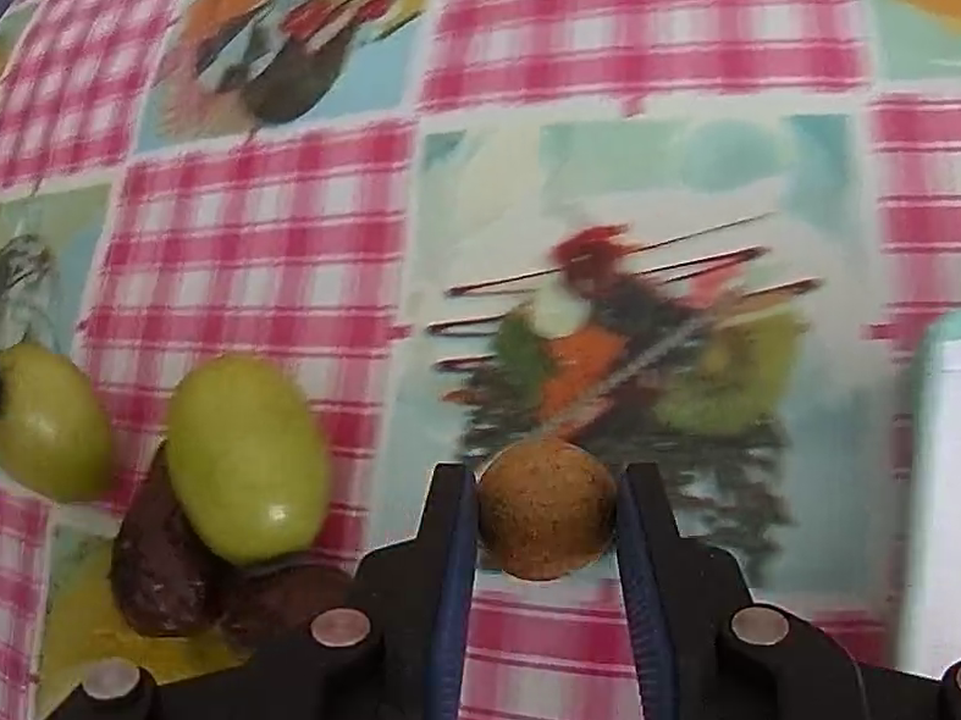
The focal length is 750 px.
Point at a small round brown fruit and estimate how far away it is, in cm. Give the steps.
Location: (547, 518)
Edges: (546, 432), (546, 581)
Apparent size = 581 - 432 = 149 px
True size ≈ 2.6 cm
Distance from the camera = focal length × true size / apparent size = 750 × 2.6 / 149 = 13.1 cm
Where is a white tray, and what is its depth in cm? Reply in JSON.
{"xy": [926, 420], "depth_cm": 11.8}
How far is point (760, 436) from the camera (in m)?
0.154
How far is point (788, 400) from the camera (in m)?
0.155
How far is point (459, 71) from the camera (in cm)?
20.5
